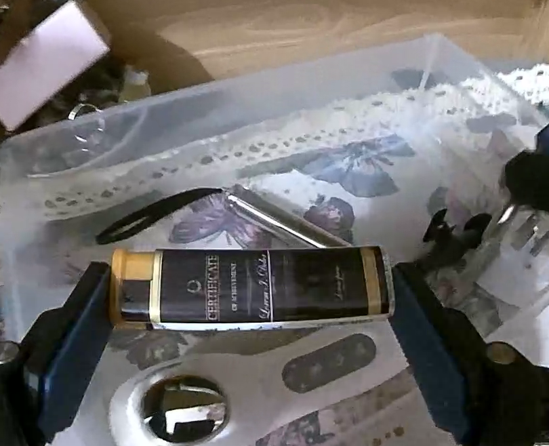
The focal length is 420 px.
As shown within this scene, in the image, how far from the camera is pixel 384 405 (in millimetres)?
167

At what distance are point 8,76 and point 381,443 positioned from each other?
24.4cm

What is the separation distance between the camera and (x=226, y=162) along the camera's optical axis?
0.799 ft

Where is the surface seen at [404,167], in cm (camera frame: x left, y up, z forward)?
(-8.4, 3.4, 25.9)

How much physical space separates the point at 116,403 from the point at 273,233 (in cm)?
12.1

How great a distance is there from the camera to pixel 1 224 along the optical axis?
0.13 metres

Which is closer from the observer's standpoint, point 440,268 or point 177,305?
point 177,305

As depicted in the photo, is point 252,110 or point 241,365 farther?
point 252,110

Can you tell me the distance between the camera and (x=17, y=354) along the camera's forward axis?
0.234 ft

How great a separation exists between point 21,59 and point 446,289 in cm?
24.6

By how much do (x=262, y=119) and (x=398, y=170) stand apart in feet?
0.31

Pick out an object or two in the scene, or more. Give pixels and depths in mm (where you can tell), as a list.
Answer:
- metal cylinder (288, 224): 214 mm
- clear plastic bin (64, 136)
- black band (152, 214)

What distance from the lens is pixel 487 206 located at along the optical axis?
23.7 cm

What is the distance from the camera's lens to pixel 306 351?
162 millimetres

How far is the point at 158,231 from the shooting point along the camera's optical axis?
0.22m

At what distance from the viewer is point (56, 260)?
19.7cm

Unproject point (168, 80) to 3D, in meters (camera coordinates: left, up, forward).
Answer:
(0.078, 0.103, 0.285)

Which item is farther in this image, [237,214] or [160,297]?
[237,214]
